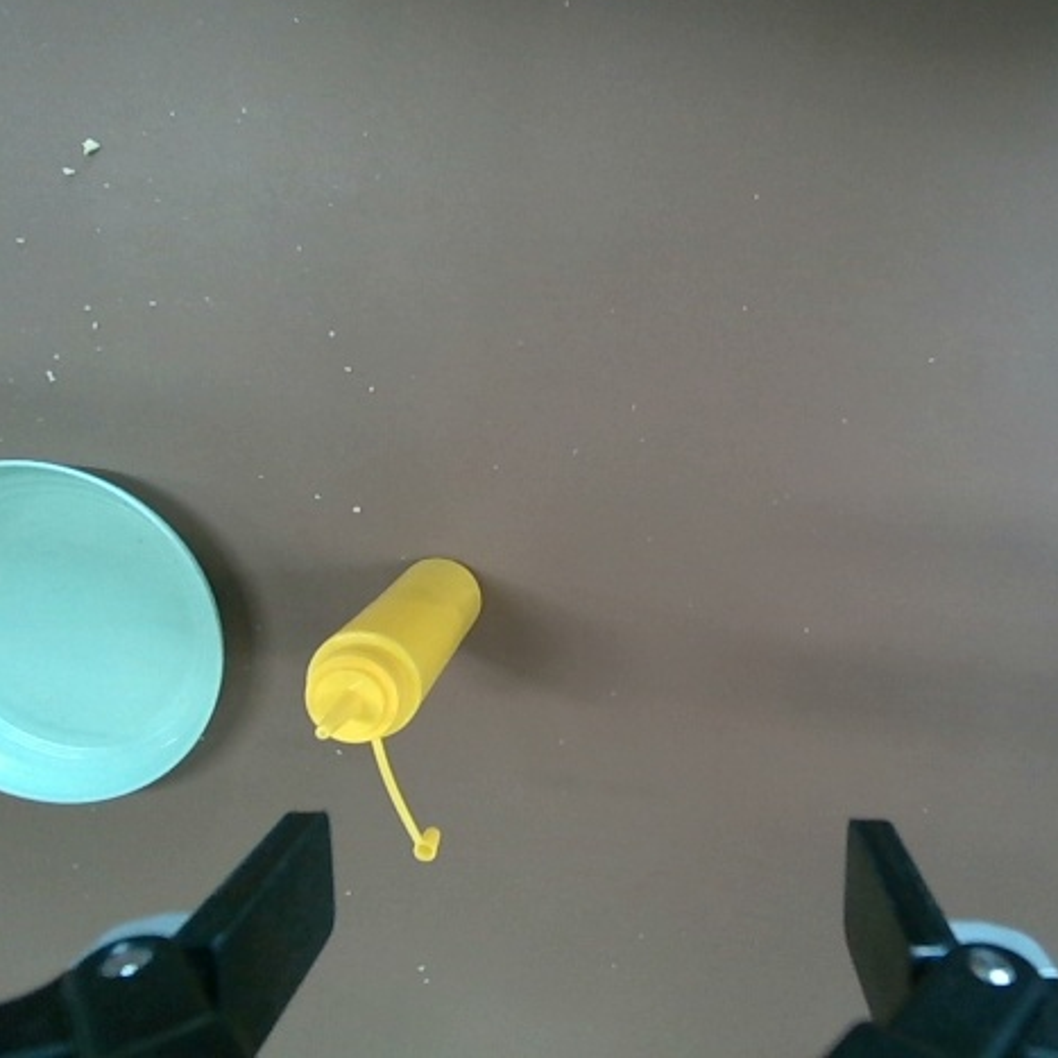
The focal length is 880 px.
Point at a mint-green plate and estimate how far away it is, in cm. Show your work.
Position in the image: (73, 628)
Endpoints: (74, 470), (74, 800)
Apparent size = 800 - 470 = 330 px
Actual size ~ 19.3 cm
Distance from the camera = focal length * actual size / apparent size = 880 * 19.3 / 330 = 51.5 cm
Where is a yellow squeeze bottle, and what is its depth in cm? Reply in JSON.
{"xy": [374, 671], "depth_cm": 35.3}
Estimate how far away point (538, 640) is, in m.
0.500
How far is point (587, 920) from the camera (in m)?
0.538
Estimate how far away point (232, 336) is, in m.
0.468
